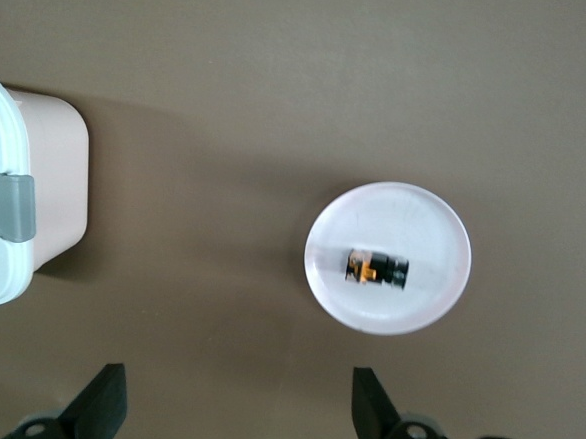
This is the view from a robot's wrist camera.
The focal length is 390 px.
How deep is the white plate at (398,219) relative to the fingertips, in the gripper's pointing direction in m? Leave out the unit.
0.288
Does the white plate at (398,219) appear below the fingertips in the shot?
no
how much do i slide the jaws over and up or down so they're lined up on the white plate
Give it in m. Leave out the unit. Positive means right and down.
(0.164, -0.045)
